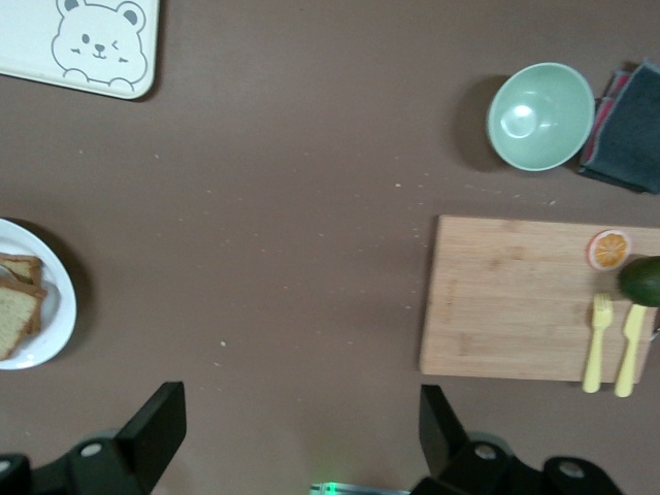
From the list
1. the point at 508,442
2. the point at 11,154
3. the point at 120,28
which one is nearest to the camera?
the point at 120,28

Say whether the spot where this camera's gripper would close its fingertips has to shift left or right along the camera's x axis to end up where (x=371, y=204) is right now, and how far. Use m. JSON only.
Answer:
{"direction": "right", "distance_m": 0.064}

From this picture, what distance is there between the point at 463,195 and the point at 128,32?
1.543ft

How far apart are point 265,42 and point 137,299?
1.295 ft

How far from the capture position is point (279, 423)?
627mm

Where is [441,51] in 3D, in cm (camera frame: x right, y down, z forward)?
(13.5, -24.5, 49.0)

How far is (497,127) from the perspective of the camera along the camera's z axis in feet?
1.63

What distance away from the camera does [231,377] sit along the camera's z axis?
1.993 ft

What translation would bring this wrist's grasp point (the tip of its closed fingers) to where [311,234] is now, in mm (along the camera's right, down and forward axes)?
(-18, -80, 386)

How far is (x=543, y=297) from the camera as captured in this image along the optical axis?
1.823 ft

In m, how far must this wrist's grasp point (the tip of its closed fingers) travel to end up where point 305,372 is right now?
0.46

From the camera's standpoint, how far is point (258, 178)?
20.94 inches

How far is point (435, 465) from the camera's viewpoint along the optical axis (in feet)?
0.41

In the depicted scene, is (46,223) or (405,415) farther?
(405,415)

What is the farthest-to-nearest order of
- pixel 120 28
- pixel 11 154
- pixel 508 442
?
1. pixel 508 442
2. pixel 11 154
3. pixel 120 28

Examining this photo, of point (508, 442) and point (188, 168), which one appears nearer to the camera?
point (188, 168)

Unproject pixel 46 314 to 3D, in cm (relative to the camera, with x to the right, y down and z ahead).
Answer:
(-41.2, 9.3, 57.0)

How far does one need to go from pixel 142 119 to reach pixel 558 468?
561 millimetres

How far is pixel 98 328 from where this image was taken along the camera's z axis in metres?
0.59

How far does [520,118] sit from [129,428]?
528 millimetres

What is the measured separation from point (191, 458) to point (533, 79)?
73.8 cm

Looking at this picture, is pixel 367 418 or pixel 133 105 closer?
pixel 133 105

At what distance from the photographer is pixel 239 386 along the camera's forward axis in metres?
0.61

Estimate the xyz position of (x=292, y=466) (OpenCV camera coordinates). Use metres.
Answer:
(-0.066, 0.355, 0.647)

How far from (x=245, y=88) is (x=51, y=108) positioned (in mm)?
256

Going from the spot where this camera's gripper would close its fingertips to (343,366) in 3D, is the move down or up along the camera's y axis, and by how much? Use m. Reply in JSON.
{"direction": "down", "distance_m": 0.117}

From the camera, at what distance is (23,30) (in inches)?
19.24
